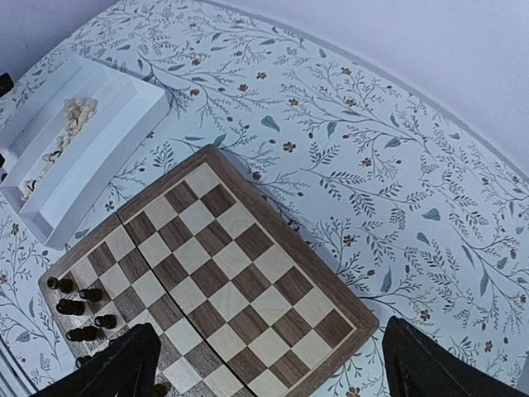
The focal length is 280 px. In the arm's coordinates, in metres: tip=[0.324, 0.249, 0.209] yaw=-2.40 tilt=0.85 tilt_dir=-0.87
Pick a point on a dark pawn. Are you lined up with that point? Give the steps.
Dark pawn: at (70, 308)
Spot straight below the gripper: (263, 323)
Error right in the image ≈ -0.198 m
Error up in the image ≈ 0.001 m
Image right, in the arm's axes = (cos(yaw), sin(yaw)) = (cos(-2.40), sin(-2.40)) = (-0.737, -0.675)
Image up, in the arm's axes = (-sin(yaw), cos(yaw)) = (0.675, -0.737)
Move = error right × image right + error up × image up = -0.198 × (-0.737, -0.675) + 0.001 × (0.675, -0.737) = (0.147, 0.133) m
Target = tip + move = (0.324, 0.249) + (0.147, 0.133) = (0.471, 0.382) m
Distance to move = √(0.147² + 0.133²) = 0.198 m
Lined up (within 0.02 m)? 0.198 ≥ 0.02, so no
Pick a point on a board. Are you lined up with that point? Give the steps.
Board: at (261, 301)
Spot straight below the gripper: (263, 323)
Error right in the image ≈ -0.001 m
Error up in the image ≈ 0.023 m
Image right, in the arm's axes = (cos(yaw), sin(yaw)) = (cos(-2.40), sin(-2.40)) = (-0.737, -0.675)
Image up, in the arm's axes = (-sin(yaw), cos(yaw)) = (0.675, -0.737)
Move = error right × image right + error up × image up = -0.001 × (-0.737, -0.675) + 0.023 × (0.675, -0.737) = (0.016, -0.016) m
Target = tip + move = (0.324, 0.249) + (0.016, -0.016) = (0.340, 0.233) m
Distance to move = √(0.016² + (-0.016)²) = 0.023 m
Lined up (within 0.02 m)? 0.023 ≥ 0.02, so no
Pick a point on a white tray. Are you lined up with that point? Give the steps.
White tray: at (133, 105)
Spot straight below the gripper: (263, 323)
Error right in the image ≈ -0.194 m
Error up in the image ≈ 0.300 m
Image right, in the arm's axes = (cos(yaw), sin(yaw)) = (cos(-2.40), sin(-2.40)) = (-0.737, -0.675)
Image up, in the arm's axes = (-sin(yaw), cos(yaw)) = (0.675, -0.737)
Move = error right × image right + error up × image up = -0.194 × (-0.737, -0.675) + 0.300 × (0.675, -0.737) = (0.345, -0.090) m
Target = tip + move = (0.324, 0.249) + (0.345, -0.090) = (0.669, 0.159) m
Distance to move = √(0.345² + (-0.090)²) = 0.357 m
Lined up (within 0.02 m)? 0.357 ≥ 0.02, so no
